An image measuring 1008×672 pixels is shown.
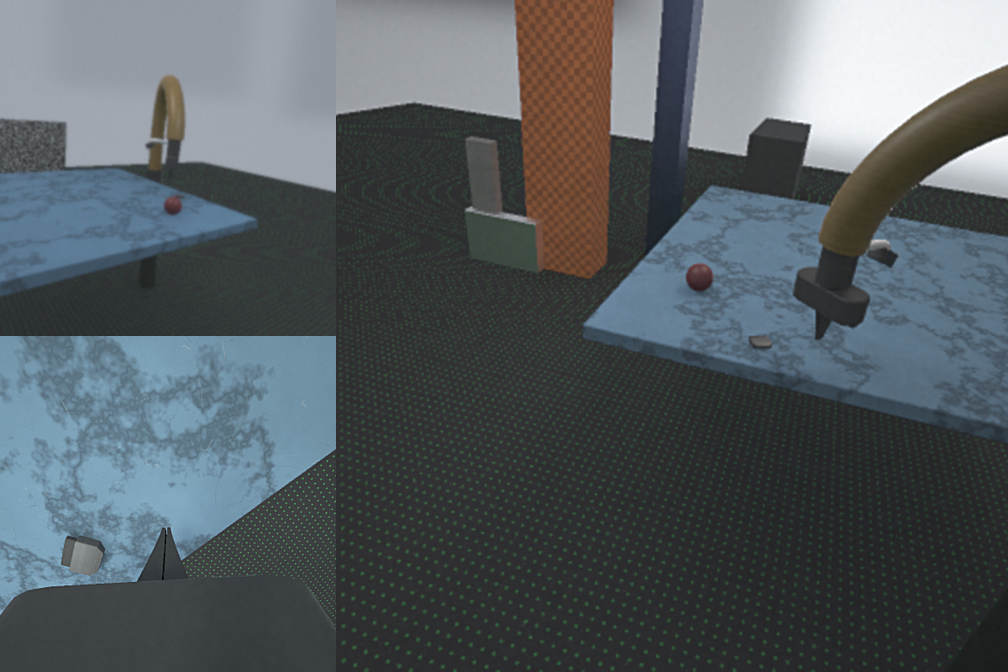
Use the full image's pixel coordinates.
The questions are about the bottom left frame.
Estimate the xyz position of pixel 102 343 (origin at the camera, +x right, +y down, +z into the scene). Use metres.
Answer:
(-0.041, -0.101, 0.142)

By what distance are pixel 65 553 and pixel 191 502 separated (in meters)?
0.121

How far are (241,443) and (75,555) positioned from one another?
0.554ft

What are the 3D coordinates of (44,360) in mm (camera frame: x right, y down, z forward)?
(-79, -92, 148)

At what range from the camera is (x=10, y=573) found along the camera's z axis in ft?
0.742

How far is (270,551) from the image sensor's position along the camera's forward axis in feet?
3.316

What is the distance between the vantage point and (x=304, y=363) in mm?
141

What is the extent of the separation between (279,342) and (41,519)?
0.222 metres

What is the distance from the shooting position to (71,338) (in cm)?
14.2

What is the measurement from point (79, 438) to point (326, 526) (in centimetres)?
110.4

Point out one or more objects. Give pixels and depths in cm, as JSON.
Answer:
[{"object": "plug", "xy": [82, 555], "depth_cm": 20.1}]

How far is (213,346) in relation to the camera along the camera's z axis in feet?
0.457

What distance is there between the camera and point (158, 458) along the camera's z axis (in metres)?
0.172

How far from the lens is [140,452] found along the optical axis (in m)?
0.170

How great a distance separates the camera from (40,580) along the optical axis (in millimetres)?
229
